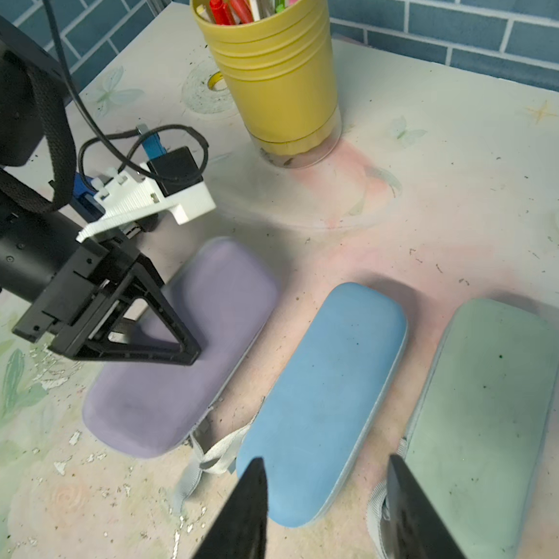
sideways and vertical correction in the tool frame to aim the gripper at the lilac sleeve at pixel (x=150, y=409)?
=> left 0.123 m / down 0.096 m
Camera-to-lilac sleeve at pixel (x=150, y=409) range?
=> 0.238 m
